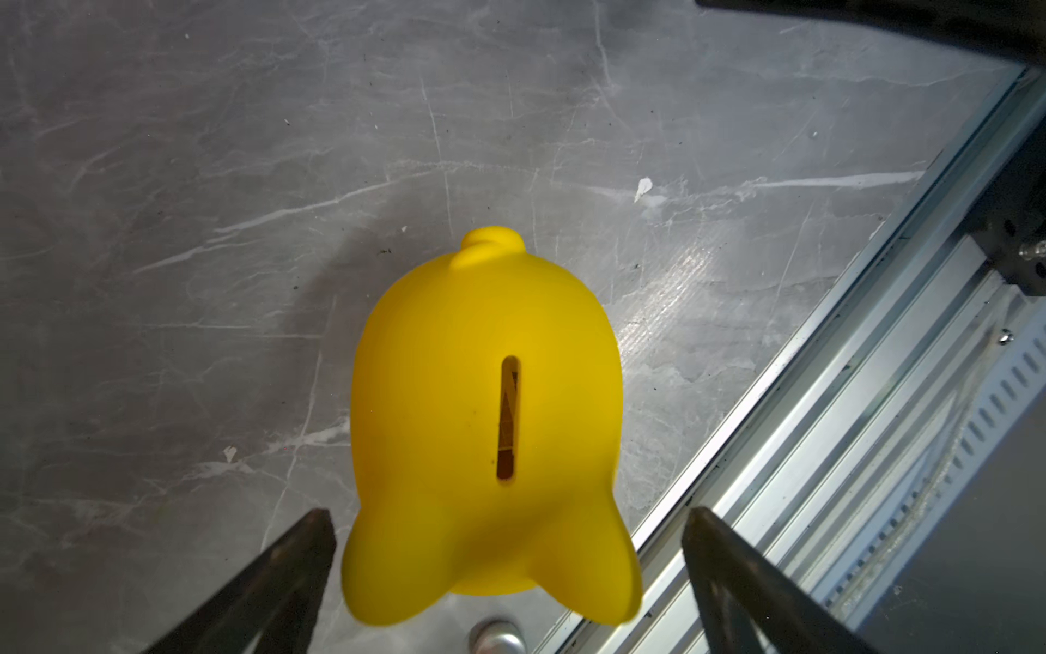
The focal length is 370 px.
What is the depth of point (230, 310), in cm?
17.8
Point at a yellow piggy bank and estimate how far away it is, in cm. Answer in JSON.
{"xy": [485, 416], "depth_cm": 9.7}
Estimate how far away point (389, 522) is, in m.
0.091
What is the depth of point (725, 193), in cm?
20.3
